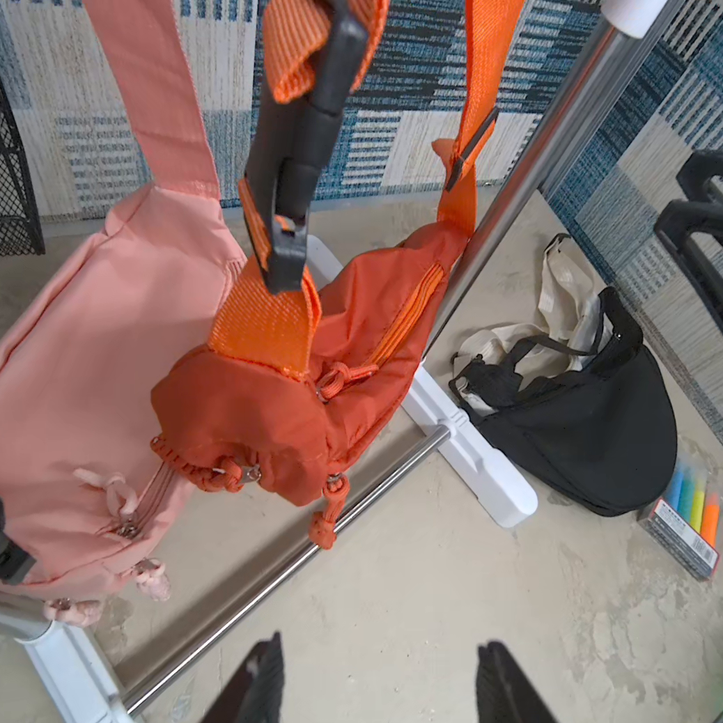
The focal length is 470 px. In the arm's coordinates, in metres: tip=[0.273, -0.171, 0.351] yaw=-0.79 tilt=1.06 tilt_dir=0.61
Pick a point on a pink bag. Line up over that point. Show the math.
Pink bag: pixel (71, 375)
Spot straight below the gripper: (258, 708)
Offset right in the image: about -0.154 m
Offset up in the image: about 0.170 m
Image right, in the arm's axes = (cos(yaw), sin(yaw)) = (cos(-0.79), sin(-0.79)) = (0.704, -0.710)
Image up, in the arm's axes = (-sin(yaw), cos(yaw)) = (0.710, 0.704)
Move = offset right * image right + offset up * image up = -0.154 * (0.704, -0.710) + 0.170 * (0.710, 0.704) = (0.012, 0.229) m
Target = tip + move = (0.273, -0.171) + (0.012, 0.229) = (0.285, 0.058) m
Distance to move = sqrt(0.012^2 + 0.229^2) = 0.229 m
Lined up before moving (within 0.02 m)? 0.229 >= 0.02, so no
